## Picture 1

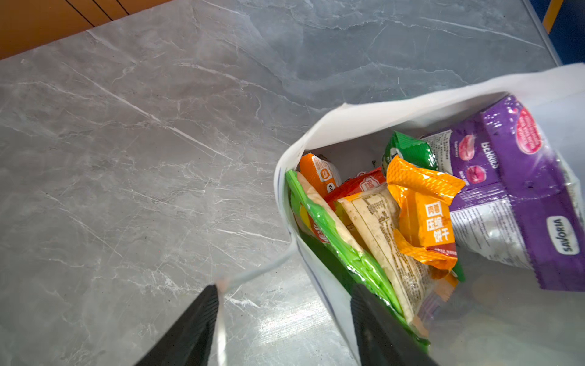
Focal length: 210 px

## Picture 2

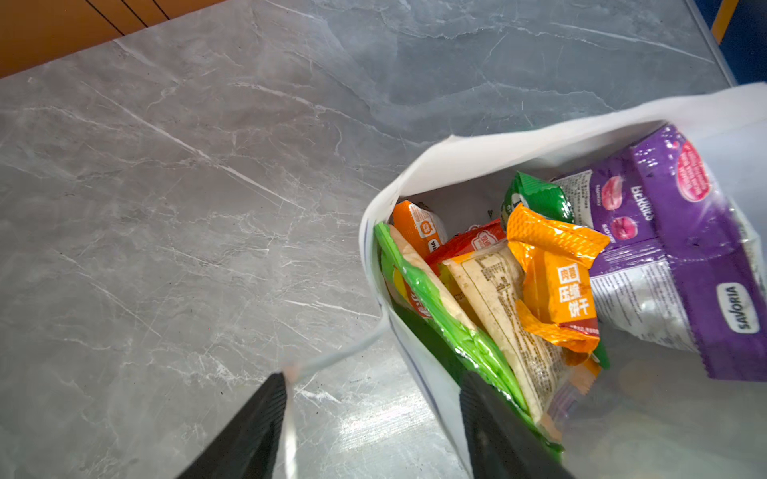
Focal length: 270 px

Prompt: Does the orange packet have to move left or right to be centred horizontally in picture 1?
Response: left

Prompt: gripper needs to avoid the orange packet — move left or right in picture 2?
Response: left

